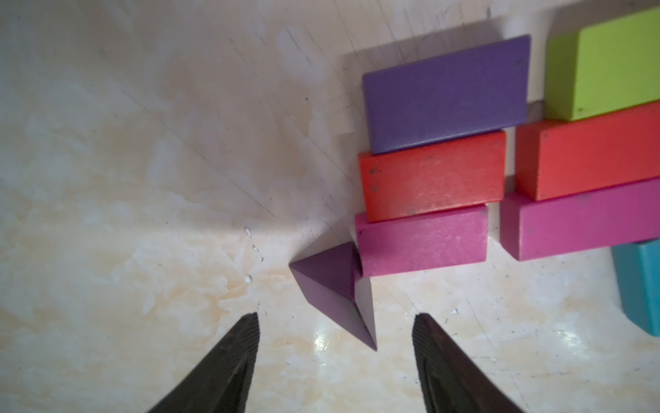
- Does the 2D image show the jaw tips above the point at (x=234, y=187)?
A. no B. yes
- A. no
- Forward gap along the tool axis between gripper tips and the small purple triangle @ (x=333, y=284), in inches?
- 0.6 inches
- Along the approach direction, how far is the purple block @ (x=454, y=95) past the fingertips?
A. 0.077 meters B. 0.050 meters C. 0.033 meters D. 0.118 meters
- C. 0.033 meters
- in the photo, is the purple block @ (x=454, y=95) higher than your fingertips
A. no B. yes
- B. yes
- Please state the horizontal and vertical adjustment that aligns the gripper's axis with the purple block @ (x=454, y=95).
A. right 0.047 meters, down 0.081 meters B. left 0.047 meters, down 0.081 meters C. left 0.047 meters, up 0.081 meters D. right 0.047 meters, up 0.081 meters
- D. right 0.047 meters, up 0.081 meters
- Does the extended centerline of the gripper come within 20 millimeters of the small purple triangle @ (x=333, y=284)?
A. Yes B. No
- A. Yes
